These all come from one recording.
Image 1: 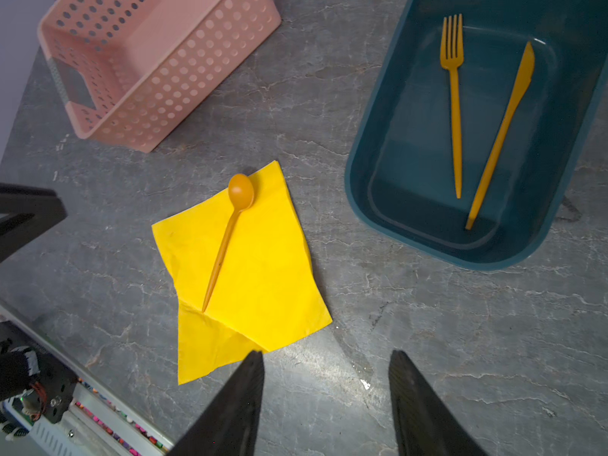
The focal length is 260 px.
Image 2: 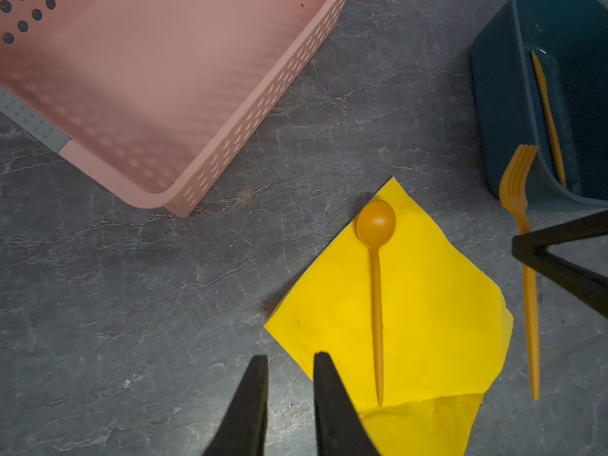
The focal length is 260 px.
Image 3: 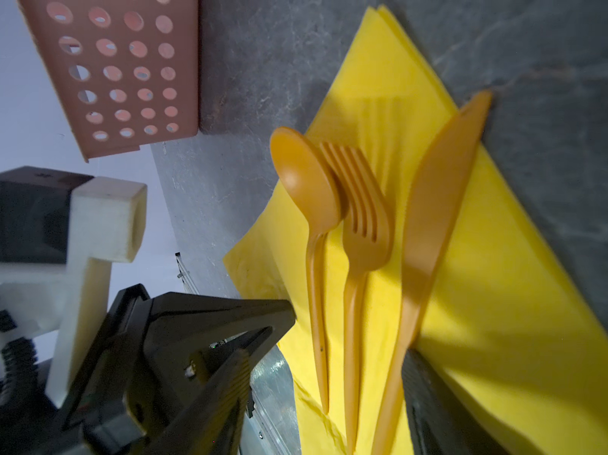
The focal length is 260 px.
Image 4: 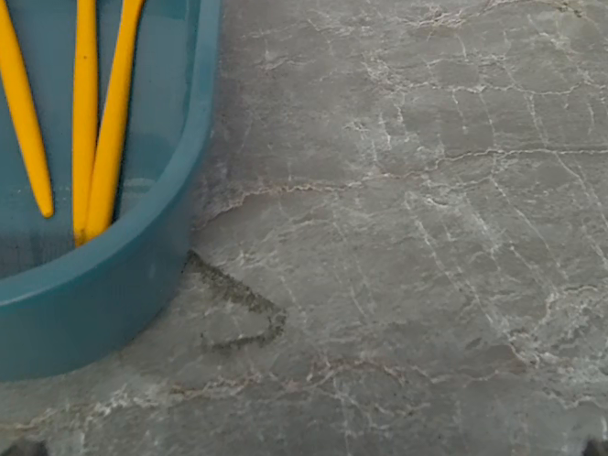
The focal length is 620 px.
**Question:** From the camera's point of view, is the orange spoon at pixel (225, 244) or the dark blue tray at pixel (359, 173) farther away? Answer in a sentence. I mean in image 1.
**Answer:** The orange spoon is the farther one.

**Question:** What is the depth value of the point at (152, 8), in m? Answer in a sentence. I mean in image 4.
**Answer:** It's roughly 0.257 m from the lens.

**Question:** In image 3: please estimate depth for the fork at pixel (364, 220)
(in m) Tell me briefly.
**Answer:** 0.094 m or so.

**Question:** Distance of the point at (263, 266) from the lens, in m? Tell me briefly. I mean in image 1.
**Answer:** Depth: 0.325 m.

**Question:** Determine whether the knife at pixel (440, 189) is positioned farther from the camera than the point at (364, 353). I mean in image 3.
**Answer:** No

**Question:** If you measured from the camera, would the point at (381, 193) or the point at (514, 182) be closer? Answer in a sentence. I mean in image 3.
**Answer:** I'd say the point at (514, 182).

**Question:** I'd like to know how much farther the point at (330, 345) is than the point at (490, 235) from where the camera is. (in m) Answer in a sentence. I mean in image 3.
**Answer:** The point at (330, 345) sits 0.085 m further back.

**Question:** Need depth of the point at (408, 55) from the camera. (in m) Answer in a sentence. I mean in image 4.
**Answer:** The depth is 0.257 m.

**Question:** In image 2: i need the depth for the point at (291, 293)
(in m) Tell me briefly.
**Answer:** Roughly 0.235 m.

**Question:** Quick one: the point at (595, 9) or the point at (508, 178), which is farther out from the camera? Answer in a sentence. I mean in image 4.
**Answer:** I'd go with the point at (595, 9).

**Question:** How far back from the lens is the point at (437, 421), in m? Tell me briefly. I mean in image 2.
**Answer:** Close to 0.247 m.

